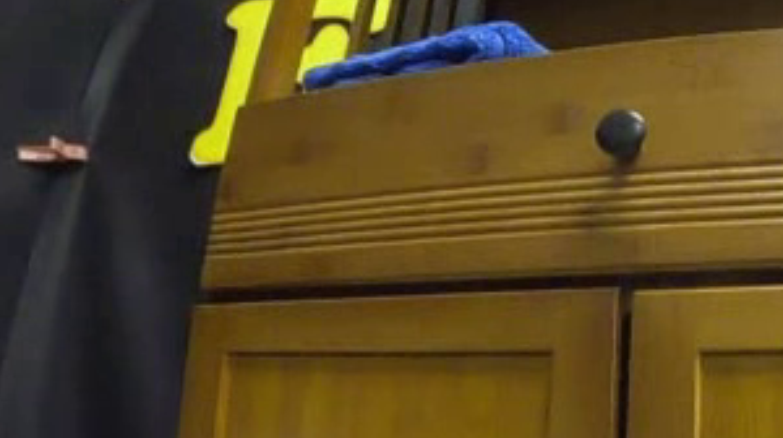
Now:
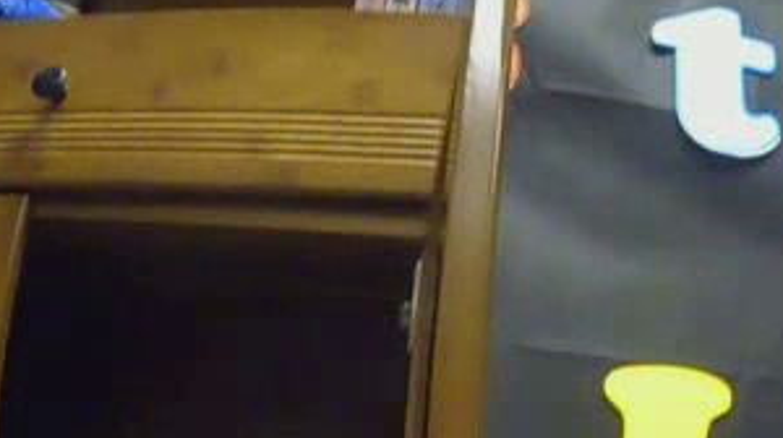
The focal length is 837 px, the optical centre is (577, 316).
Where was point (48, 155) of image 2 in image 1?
[641, 230]
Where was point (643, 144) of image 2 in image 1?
out of view
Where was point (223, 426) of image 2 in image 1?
out of view
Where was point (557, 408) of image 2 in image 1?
out of view
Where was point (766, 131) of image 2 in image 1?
out of view
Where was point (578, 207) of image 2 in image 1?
out of view
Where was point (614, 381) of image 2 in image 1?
out of view
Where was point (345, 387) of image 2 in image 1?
out of view
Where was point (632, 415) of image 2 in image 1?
out of view
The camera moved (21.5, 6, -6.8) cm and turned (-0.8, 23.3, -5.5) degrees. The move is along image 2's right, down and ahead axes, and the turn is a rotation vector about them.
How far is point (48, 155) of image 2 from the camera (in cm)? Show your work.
In image 1: (641, 230)
Lens distortion: too large to triangulate
Estimated depth ≈ 45.6 cm
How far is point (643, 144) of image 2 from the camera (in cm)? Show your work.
In image 1: out of view, so can't triangulate
Estimated depth ≈ 110.9 cm
